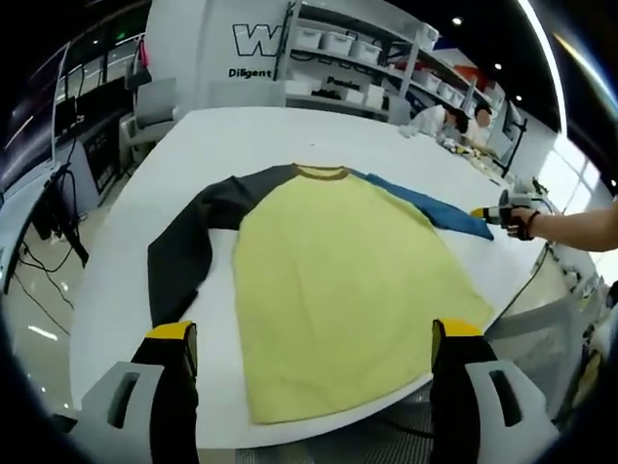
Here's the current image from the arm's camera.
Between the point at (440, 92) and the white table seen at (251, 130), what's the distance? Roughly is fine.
321 cm
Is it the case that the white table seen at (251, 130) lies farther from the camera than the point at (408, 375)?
yes
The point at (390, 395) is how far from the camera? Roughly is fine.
15 cm
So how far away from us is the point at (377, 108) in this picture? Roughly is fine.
213 cm
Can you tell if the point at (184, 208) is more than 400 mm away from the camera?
no
